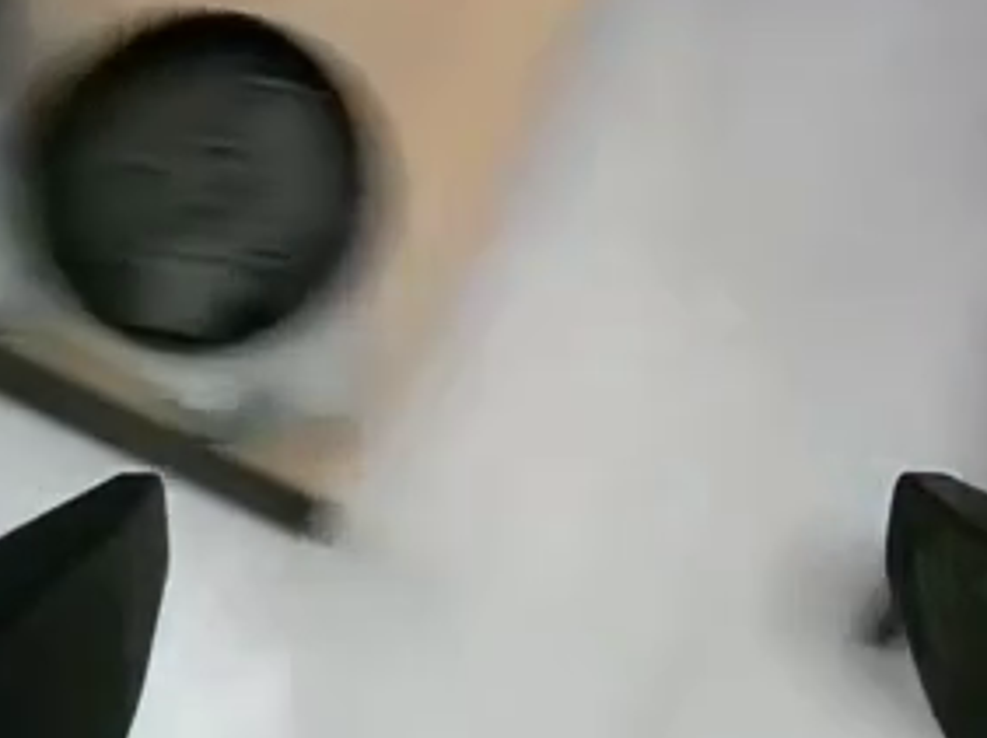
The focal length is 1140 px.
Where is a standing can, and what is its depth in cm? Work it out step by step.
Location: (201, 176)
Opposite edges: (40, 269), (387, 182)
Size in pixels = sqrt((387 - 40)^2 + (269 - 182)^2) = 358 px
Actual size ≈ 5.1 cm
Depth = focal length * actual size / size in pixels = 1140 * 5.1 / 358 = 16.2 cm
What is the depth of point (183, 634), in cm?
43.0
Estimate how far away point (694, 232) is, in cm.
48.3
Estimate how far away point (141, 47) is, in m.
0.164
